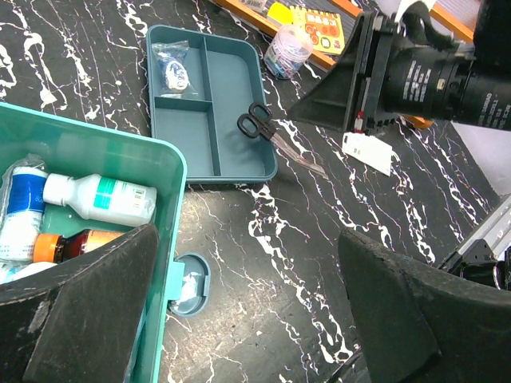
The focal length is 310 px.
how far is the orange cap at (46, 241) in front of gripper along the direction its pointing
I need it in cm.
Around 6.0 centimeters
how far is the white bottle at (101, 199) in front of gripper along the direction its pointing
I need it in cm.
Around 10.3 centimeters
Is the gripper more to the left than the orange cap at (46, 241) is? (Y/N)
N
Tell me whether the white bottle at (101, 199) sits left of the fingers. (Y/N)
Y
